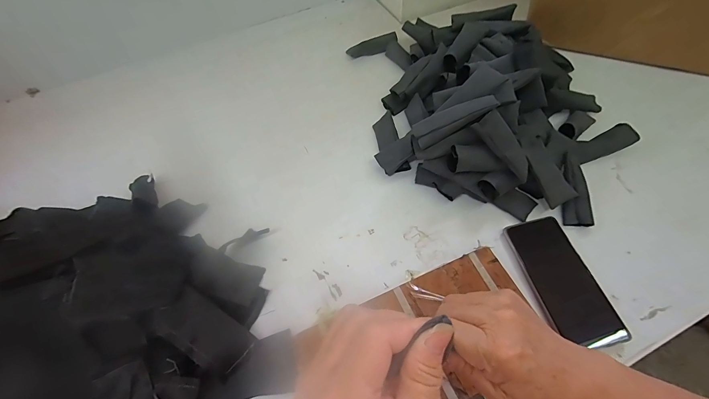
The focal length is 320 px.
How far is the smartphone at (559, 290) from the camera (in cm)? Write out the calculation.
Edges: (522, 222), (603, 347)
Real span across the line of sight ≈ 18.4 cm
Apparent span = sqrt((603 - 522)^2 + (347 - 222)^2) = 149 px
Distance from the camera = focal length * real span / apparent span = 320 * 18.4 / 149 = 39.5 cm
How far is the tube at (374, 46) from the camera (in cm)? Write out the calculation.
Edges: (346, 53), (397, 37)
Real span across the line of sight ≈ 10.9 cm
Apparent span = sqrt((397 - 346)^2 + (53 - 37)^2) = 53 px
Distance from the camera = focal length * real span / apparent span = 320 * 10.9 / 53 = 65.8 cm
